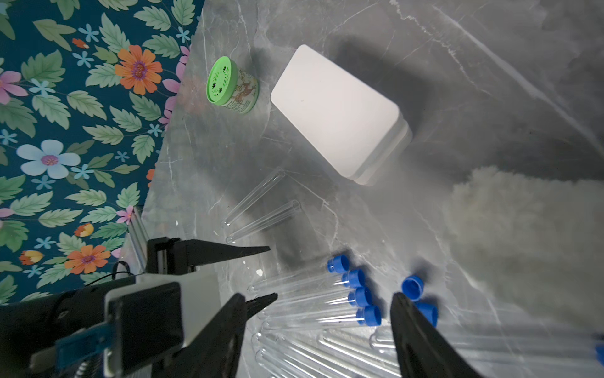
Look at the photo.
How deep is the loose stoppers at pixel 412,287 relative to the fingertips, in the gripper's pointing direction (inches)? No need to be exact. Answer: Approximately 2 inches.
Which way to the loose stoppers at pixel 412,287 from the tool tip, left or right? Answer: Right.
